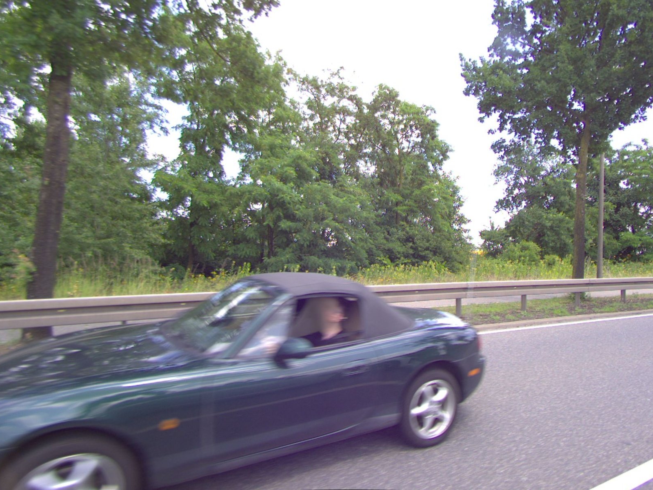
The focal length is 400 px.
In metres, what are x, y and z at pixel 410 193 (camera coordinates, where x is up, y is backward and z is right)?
(3.04, -24.54, 5.19)

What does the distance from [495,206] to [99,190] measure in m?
29.1

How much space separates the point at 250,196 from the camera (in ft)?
57.1

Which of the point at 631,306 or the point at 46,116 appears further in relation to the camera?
the point at 631,306

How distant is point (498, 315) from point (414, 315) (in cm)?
80

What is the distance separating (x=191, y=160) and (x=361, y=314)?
16.0 m

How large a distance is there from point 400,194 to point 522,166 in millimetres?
11831

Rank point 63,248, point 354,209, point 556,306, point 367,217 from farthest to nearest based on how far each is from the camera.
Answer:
point 367,217 > point 354,209 > point 63,248 > point 556,306

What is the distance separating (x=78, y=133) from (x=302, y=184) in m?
8.67

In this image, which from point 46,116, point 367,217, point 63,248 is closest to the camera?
point 46,116

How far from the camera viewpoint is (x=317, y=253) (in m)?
17.2

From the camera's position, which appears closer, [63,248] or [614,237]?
[63,248]

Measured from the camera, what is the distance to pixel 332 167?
20327 millimetres

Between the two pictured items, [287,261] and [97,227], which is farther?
[287,261]

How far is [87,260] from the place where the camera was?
11.8 m

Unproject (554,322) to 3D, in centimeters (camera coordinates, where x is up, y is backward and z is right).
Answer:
(-149, -777, 458)

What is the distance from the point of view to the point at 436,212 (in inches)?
1026

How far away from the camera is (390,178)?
2665 centimetres

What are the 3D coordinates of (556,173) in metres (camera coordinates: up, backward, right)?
(5.13, -29.07, 17.20)

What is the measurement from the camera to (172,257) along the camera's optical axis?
20.7 meters

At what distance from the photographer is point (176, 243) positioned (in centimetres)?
1866

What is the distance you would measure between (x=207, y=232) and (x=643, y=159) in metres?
36.3

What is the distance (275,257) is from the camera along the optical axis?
16.5 m
